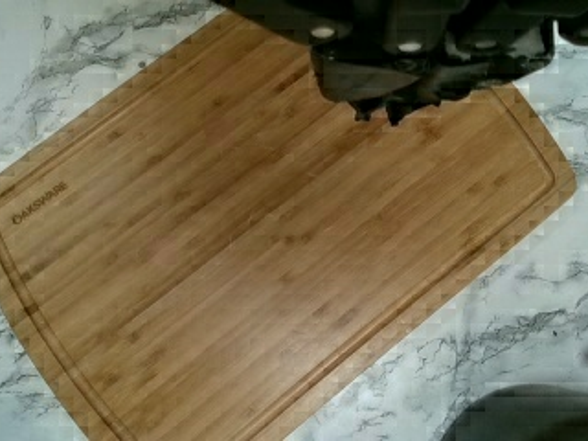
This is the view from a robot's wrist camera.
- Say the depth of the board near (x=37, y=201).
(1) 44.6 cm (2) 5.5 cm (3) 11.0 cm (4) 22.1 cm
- (1)
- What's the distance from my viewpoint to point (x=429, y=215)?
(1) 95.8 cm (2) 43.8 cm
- (2)
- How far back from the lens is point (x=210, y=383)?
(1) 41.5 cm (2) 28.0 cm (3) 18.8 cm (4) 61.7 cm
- (1)
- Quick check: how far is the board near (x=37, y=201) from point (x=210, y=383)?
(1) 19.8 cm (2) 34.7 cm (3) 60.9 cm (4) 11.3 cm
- (1)
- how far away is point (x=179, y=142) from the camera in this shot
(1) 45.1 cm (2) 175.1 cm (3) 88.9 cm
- (1)
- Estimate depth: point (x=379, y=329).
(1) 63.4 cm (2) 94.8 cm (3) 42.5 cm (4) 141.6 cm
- (3)
